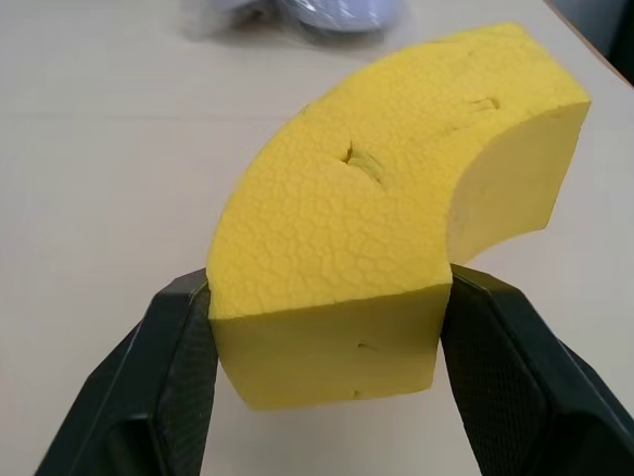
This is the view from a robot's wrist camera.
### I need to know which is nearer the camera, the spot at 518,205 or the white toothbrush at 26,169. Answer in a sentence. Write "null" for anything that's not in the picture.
null

